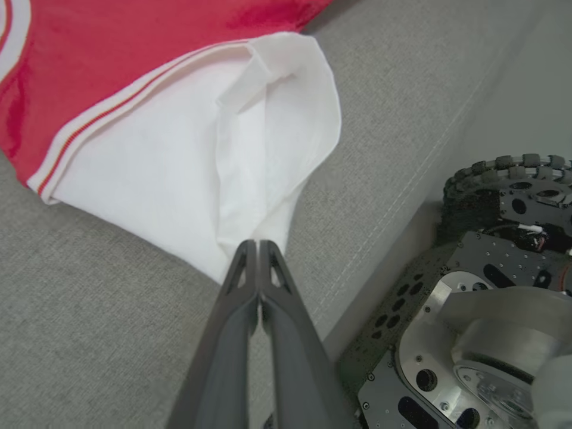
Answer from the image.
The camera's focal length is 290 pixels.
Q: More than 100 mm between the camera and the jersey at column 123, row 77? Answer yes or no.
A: Yes.
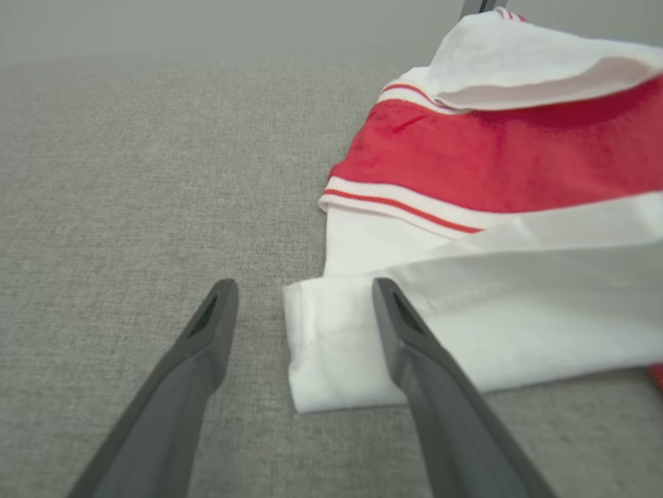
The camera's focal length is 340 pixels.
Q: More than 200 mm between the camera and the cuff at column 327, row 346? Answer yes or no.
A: No.
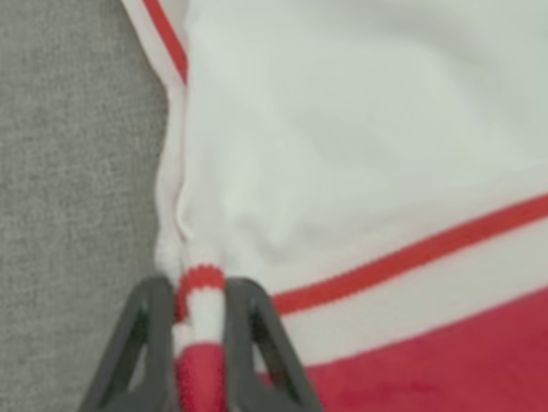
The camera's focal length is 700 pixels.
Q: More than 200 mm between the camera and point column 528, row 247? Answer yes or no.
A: No.
